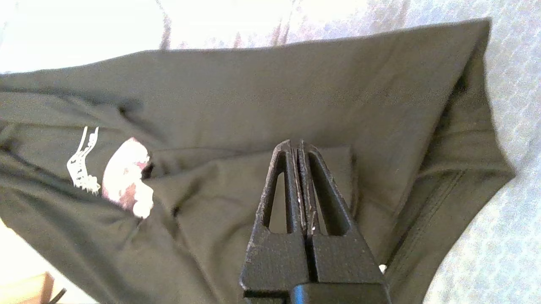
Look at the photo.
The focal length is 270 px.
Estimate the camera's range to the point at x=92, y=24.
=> ~29.7 cm
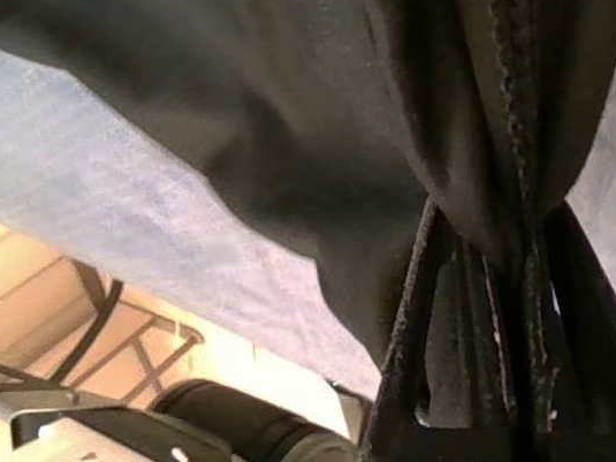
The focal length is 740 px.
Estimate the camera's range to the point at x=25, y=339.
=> ~135.8 cm
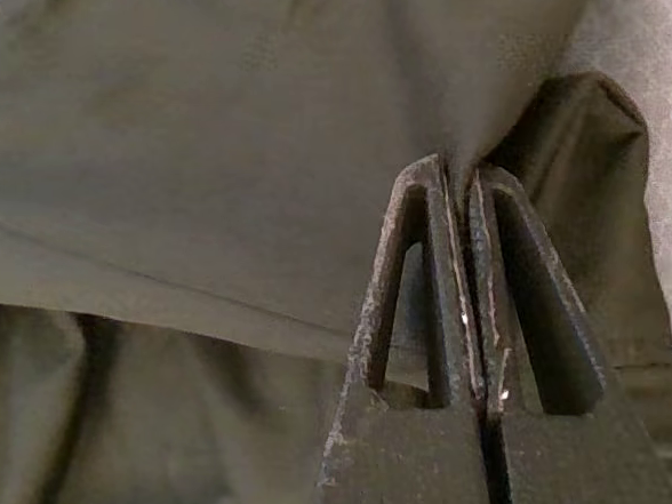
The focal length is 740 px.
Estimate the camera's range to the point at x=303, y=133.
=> ~17.5 cm
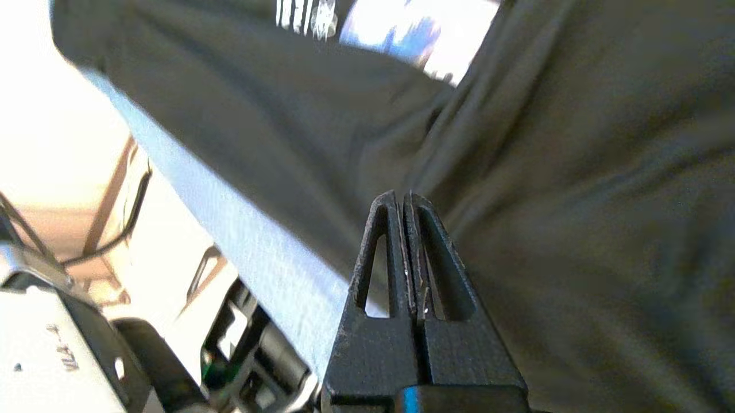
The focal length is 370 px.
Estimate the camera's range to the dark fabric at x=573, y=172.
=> ~14.0 cm
